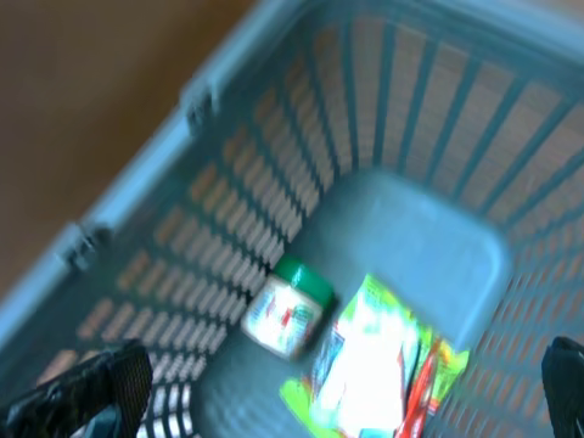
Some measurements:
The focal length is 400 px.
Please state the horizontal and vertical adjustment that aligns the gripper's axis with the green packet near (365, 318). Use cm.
Move 1.8cm to the right and 22.7cm down.
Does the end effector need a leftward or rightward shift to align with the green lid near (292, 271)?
Left, no doubt.
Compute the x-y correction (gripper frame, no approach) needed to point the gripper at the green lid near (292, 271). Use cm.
You'd move 6.6cm to the left and 18.2cm down.
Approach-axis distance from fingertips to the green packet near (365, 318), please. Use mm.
286mm in the pointing direction.
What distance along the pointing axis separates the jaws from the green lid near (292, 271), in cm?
Still 31.3cm.
